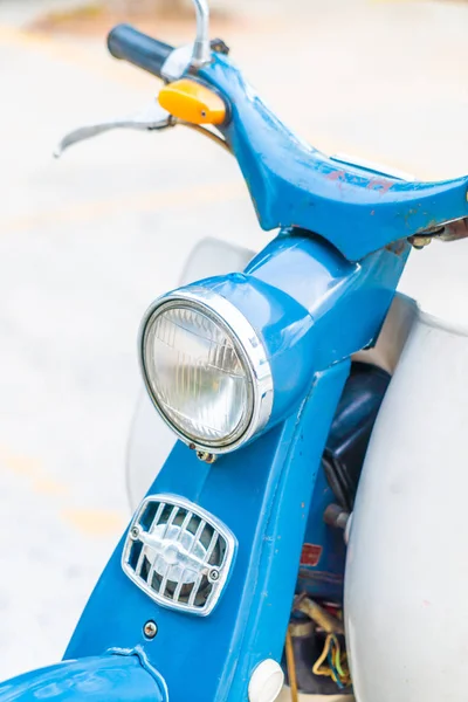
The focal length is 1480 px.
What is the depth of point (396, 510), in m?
1.459
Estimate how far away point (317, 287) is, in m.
1.416
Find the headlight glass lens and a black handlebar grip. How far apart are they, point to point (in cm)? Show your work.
Headlight glass lens: pixel (197, 374), depth: about 138.1 cm
Black handlebar grip: pixel (138, 48), depth: about 169.4 cm
Offset across the image: about 37.5 cm
Depth offset = 169.4 - 138.1 = 31.3 cm
Distance = sqrt(offset across the image^2 + depth offset^2) = sqrt(37.5^2 + 31.3^2) = 48.8 cm
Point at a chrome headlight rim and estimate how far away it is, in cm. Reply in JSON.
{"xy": [241, 345], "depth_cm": 132.5}
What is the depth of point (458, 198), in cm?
135.7
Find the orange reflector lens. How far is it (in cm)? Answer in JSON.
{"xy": [192, 102], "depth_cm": 154.7}
